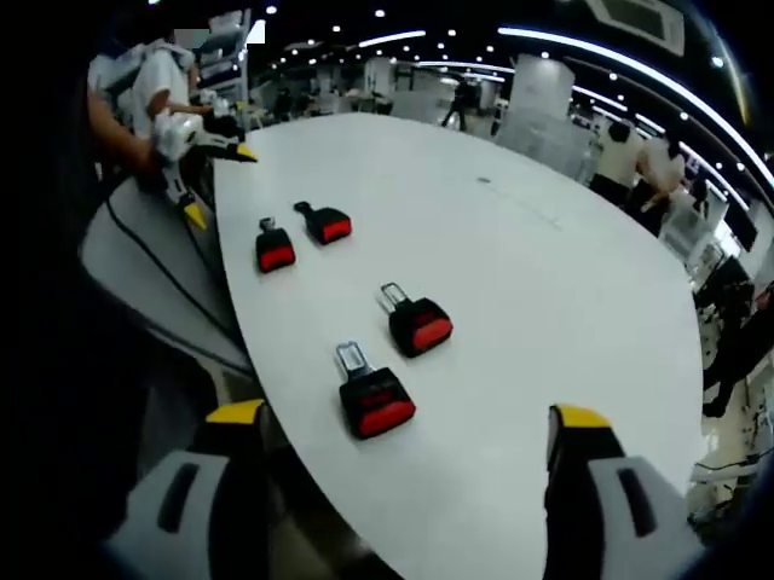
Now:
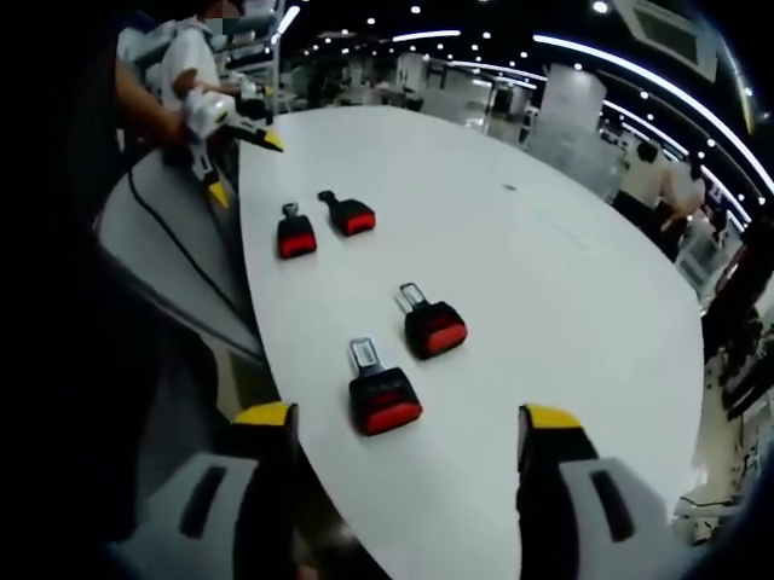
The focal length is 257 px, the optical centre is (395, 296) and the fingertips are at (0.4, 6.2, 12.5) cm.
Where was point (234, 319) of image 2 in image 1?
[222, 339]
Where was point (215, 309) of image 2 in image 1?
[205, 332]
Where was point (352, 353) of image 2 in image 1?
[339, 358]
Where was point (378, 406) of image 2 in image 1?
[370, 408]
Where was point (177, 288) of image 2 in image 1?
[164, 311]
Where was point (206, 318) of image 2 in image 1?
[196, 340]
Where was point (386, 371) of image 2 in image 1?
[375, 372]
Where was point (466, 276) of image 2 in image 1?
[446, 272]
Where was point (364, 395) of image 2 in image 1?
[355, 398]
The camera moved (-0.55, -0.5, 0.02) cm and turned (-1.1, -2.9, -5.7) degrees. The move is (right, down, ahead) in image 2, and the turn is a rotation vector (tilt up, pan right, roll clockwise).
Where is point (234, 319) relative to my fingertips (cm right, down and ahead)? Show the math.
In image 1: (222, 339)
Lens distortion: too large to triangulate
Depth by eye ≈ 23.5 cm
Right of the camera ≈ -17.2 cm
Down from the camera ≈ 2.4 cm
Offset = (right, down, depth) - fingertips = (-17.2, 2.4, 23.5) - (0.4, 6.2, 12.5) = (-17.6, -3.8, 11.0) cm
Between the fingers? no
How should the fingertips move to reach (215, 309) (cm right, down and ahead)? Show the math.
In image 1: (205, 332)
Lens distortion: too large to triangulate
Depth by eye ≈ 20.9 cm
Right of the camera ≈ -17.7 cm
Down from the camera ≈ 1.3 cm
Offset = (right, down, depth) - fingertips = (-17.7, 1.3, 20.9) - (0.4, 6.2, 12.5) = (-18.1, -4.9, 8.4) cm
Between the fingers? no
